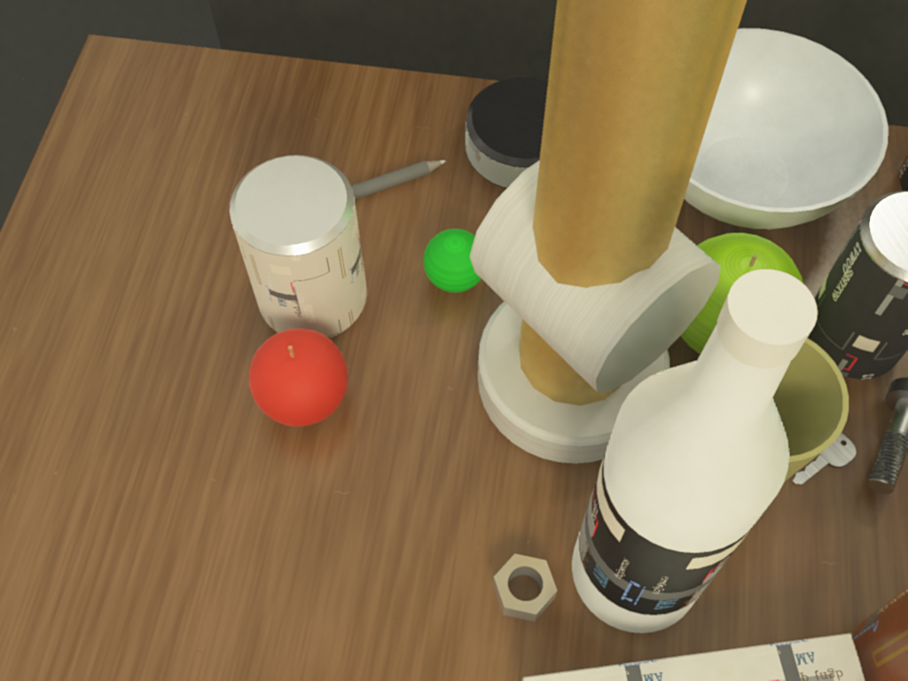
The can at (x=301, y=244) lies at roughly 593 mm from the camera.
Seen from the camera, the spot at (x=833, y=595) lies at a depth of 604 mm.
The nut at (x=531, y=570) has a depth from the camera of 599 mm.
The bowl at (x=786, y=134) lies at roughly 764 mm from the camera.
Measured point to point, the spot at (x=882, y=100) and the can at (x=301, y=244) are 769 mm apart.
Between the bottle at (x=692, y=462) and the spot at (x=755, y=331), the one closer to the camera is the spot at (x=755, y=331).
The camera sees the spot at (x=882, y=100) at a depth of 1096 mm.
